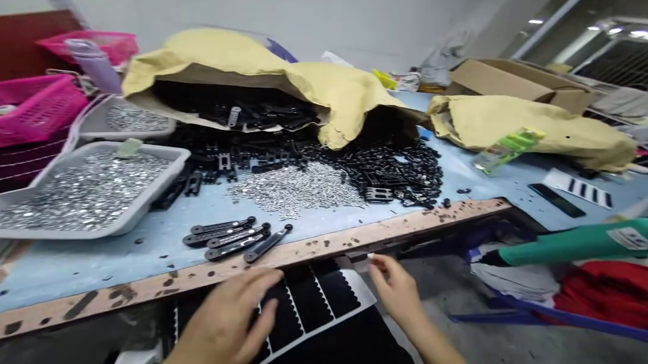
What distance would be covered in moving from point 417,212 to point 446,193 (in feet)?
0.478

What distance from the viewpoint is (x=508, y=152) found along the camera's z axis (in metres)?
0.549

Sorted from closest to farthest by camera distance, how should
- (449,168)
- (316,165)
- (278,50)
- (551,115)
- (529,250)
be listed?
(529,250) < (316,165) < (449,168) < (551,115) < (278,50)

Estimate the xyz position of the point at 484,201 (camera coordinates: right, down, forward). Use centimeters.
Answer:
(46.4, 7.6, 53.4)

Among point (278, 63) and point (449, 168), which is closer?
point (278, 63)

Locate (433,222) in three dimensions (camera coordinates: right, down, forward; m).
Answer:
(0.260, 0.128, 0.443)

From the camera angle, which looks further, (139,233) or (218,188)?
(218,188)

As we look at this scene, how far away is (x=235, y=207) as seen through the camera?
38.5 cm

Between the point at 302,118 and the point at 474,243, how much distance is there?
86.7 cm

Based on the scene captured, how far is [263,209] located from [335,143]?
30.2 centimetres

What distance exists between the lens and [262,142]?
50.5cm

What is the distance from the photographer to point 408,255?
3.417 feet

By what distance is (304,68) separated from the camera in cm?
60.2

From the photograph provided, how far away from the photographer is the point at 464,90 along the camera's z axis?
110.9 centimetres

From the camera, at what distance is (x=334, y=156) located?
1.821 feet

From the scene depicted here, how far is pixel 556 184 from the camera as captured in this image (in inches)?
24.79

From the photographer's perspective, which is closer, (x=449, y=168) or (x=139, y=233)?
(x=139, y=233)

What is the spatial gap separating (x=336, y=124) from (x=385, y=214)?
14.53 inches

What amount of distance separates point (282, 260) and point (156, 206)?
265 mm

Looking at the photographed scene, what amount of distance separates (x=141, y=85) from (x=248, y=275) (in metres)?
0.481

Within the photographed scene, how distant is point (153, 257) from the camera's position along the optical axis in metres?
0.294

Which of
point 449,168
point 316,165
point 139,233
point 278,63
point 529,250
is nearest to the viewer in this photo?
point 529,250

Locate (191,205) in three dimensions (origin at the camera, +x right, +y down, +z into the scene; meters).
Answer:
(-0.257, 0.060, 0.369)
